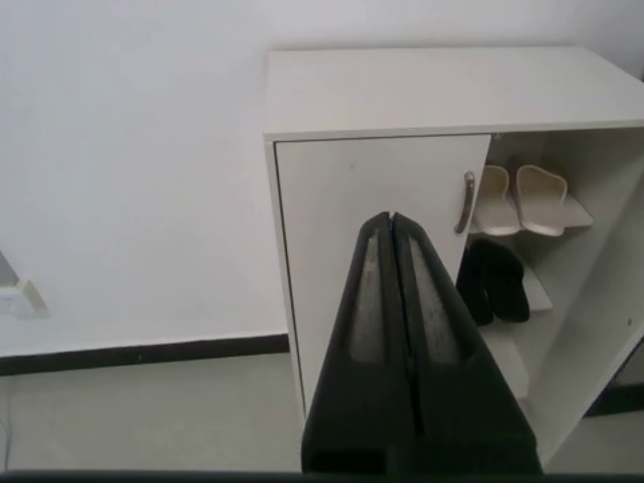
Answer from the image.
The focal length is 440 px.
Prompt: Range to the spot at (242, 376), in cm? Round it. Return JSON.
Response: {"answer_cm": 115}

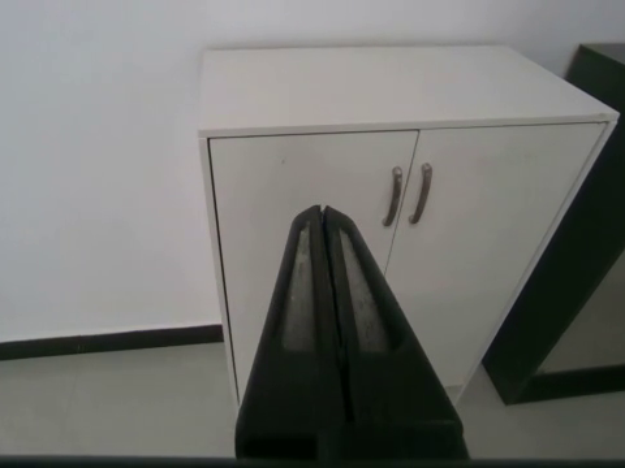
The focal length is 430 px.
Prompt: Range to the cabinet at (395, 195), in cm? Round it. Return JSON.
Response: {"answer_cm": 56}

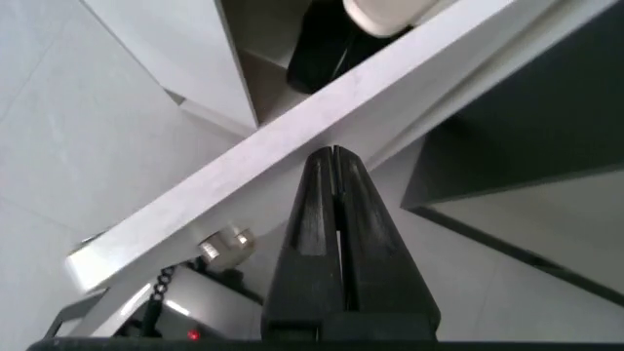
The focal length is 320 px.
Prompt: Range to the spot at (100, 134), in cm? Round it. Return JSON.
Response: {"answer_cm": 92}

